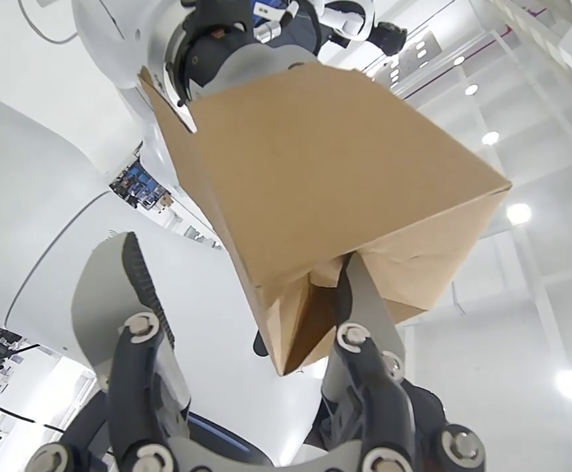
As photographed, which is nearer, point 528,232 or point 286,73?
point 286,73

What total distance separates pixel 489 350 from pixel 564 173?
272.4 centimetres

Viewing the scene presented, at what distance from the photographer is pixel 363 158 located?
114 mm

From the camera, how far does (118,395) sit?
0.067m

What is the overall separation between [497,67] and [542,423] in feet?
22.246

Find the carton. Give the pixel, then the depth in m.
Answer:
(329, 168), 0.111 m

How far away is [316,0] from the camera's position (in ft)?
6.629

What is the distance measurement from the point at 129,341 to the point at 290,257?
0.049m

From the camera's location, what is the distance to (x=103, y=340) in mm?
86

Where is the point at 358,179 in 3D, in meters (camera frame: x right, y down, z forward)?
(0.024, -0.018, 0.108)

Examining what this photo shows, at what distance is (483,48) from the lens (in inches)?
293.47

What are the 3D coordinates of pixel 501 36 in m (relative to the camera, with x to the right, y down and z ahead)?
(4.718, -4.360, 7.220)

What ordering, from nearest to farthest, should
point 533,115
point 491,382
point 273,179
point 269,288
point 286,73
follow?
1. point 269,288
2. point 273,179
3. point 286,73
4. point 491,382
5. point 533,115

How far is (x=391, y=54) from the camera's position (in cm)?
234.4

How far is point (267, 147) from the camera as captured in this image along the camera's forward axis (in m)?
0.120

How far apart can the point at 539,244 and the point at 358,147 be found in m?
5.062

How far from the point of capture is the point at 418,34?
7.785 m

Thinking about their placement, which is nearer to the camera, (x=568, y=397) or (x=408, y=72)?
(x=568, y=397)
